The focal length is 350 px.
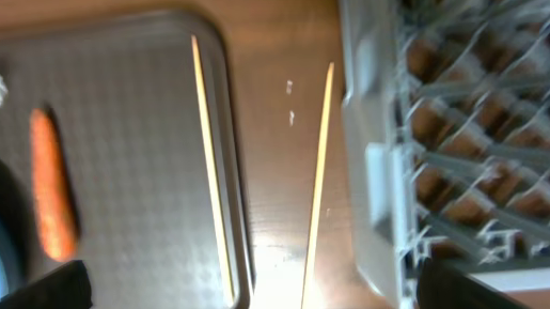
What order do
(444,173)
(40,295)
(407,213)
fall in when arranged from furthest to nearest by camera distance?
(444,173) → (407,213) → (40,295)

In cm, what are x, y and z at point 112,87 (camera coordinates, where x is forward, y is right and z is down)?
(30.2, -14.7, -6.1)

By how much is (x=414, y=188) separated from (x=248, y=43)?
19.3 cm

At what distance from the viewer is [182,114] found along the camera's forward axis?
1.002 feet

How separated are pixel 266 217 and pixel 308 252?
0.051m

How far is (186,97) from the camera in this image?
0.998 ft

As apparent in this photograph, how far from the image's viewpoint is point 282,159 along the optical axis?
312 mm

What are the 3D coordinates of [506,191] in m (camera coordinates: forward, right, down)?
(0.312, 0.198, 0.032)

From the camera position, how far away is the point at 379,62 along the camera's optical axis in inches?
8.70

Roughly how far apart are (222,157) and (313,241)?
0.369ft

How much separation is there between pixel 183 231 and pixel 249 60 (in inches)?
6.55

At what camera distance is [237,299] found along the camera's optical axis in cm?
32.3

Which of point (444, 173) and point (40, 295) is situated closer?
point (40, 295)

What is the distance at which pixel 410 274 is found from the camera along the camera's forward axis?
22.9 cm

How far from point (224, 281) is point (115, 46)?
0.237m

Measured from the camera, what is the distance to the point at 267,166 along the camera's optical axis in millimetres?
312

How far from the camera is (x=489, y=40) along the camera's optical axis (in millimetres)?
295

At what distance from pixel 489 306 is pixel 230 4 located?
28.9 cm

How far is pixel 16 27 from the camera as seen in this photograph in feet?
0.970

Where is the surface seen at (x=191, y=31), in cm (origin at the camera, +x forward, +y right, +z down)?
(29.8, -7.3, -10.7)

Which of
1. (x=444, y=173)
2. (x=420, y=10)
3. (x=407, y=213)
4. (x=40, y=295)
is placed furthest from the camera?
(x=444, y=173)

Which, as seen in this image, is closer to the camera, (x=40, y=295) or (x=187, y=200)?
(x=40, y=295)
